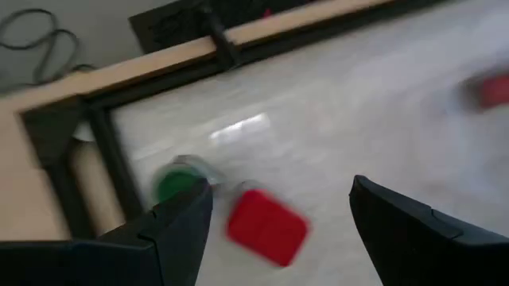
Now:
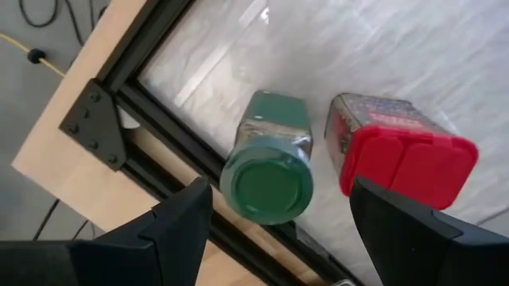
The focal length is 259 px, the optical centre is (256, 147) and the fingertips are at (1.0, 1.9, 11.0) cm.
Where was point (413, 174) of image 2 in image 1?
[271, 232]
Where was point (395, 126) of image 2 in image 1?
[270, 195]
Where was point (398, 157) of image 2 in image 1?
[264, 218]
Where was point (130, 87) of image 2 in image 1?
[104, 113]
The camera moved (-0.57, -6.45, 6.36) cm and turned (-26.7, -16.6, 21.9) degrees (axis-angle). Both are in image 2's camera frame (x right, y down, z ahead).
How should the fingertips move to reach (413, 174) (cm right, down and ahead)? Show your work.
In image 1: (271, 232)
Lens distortion: small
Corrected for the turn = (271, 232) rotated by (26.7, 16.6, -21.9) degrees = (356, 84)
Parallax in y = 84 - 174 = -90 px
Pixels from centre = 84 - 147 = -63 px
Depth = (focal length * move down - pixels from centre * move ahead) / parallax = (259 * (-6.45) - (-63) * 6.36) / (-90) = (-1670.55 - (-400.68)) / (-90) = -1269.87 / (-90) = 14.1 cm
Right of the camera ~ 8.7 cm
Down from the camera ~ 1.5 cm
Offset = (right, down, depth) - fingertips = (8.7, 1.5, 14.1) - (1.0, 1.9, 11.0) = (7.7, -0.4, 3.1) cm
Would closing now pinch that exact spot? no
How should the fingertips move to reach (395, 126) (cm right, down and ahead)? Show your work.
In image 1: (270, 195)
Lens distortion: small
Corrected for the turn = (270, 195) rotated by (26.7, 16.6, -21.9) degrees = (344, 47)
Parallax in y = 47 - 126 = -79 px
Pixels from centre = 47 - 147 = -100 px
Depth = (focal length * move down - pixels from centre * move ahead) / parallax = (259 * (-6.45) - (-100) * 6.36) / (-79) = (-1670.55 - (-636)) / (-79) = -1034.55 / (-79) = 13.1 cm
Right of the camera = (x - centre x) * depth / focal length = (395 - 256) * 13.1 / 259 = 7.0 cm
Down from the camera = (y - centre y) * depth / focal length = (126 - 147) * 13.1 / 259 = -1.1 cm
Offset = (right, down, depth) - fingertips = (7.0, -1.1, 13.1) - (1.0, 1.9, 11.0) = (6.0, -3.0, 2.1) cm
Would closing now pinch that exact spot? no
